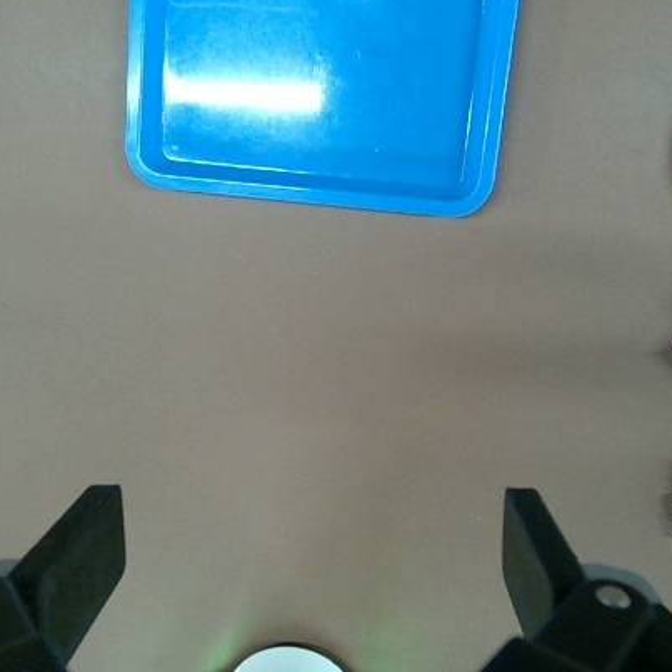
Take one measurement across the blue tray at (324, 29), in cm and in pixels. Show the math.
Actual span ~ 33.3 cm
Edge pixels: (131, 27), (510, 61)
Span in the image = sqrt((510 - 131)**2 + (61 - 27)**2) = 381 px
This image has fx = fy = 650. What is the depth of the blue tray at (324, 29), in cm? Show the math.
Depth = focal length * actual span / span in the image = 650 * 33.3 / 381 = 56.8 cm
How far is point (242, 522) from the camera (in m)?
0.676
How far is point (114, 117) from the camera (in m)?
0.604
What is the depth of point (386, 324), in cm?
62.9
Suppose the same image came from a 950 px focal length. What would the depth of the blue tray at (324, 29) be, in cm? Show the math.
Depth = focal length * actual span / span in the image = 950 * 33.3 / 381 = 83.0 cm
